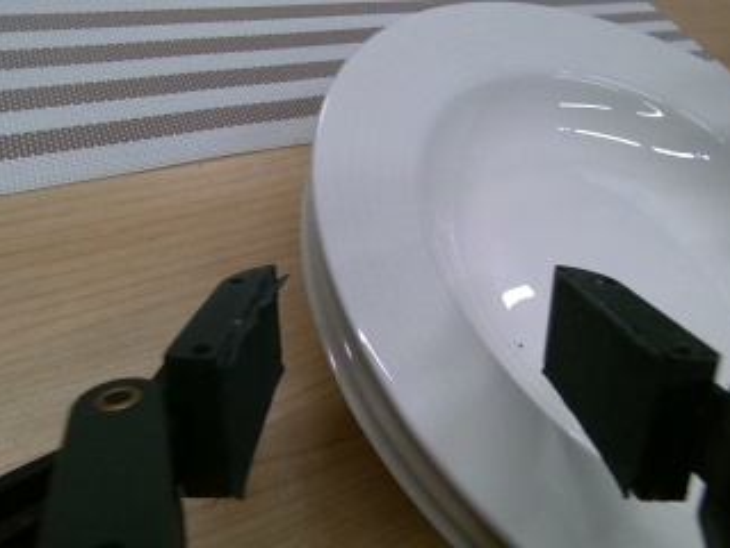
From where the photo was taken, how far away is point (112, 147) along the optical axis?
0.566 ft

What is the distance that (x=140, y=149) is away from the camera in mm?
175

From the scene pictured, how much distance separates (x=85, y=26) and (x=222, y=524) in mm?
200

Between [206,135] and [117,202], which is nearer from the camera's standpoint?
[117,202]

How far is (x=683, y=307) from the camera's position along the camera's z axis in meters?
0.171

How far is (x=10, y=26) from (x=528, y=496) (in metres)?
0.241

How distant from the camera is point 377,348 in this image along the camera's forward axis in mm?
97

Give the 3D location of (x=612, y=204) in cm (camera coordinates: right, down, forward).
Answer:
(9.3, -2.6, 18.4)

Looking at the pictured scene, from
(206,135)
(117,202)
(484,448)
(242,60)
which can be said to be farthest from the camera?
(242,60)

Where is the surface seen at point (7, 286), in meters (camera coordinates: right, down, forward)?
(-0.100, 0.004, 0.139)

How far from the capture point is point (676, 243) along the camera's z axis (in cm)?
18.4

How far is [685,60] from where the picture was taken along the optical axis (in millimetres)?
195

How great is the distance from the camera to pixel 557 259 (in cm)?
16.7

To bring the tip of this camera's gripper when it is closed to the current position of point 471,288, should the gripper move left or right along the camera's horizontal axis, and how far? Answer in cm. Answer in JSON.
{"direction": "right", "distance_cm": 2.1}

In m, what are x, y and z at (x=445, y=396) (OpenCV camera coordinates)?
(0.016, 0.024, 0.095)

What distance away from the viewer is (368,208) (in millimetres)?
116

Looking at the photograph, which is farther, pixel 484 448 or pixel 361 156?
pixel 361 156

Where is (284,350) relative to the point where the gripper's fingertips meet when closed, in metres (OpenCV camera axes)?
(-0.035, 0.015, 0.033)

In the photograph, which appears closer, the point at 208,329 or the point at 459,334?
the point at 208,329

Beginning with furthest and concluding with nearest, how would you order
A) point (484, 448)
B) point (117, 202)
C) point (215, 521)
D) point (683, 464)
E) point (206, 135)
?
point (206, 135)
point (117, 202)
point (215, 521)
point (484, 448)
point (683, 464)

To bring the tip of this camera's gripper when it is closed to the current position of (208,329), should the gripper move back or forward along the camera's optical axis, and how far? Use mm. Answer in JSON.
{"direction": "back", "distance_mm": 38}

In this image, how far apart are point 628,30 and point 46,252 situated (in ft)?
0.734

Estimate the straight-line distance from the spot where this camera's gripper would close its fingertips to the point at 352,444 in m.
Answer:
0.047

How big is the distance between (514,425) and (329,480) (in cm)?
5.7

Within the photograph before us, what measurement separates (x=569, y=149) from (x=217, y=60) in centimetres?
14.8

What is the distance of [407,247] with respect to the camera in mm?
115
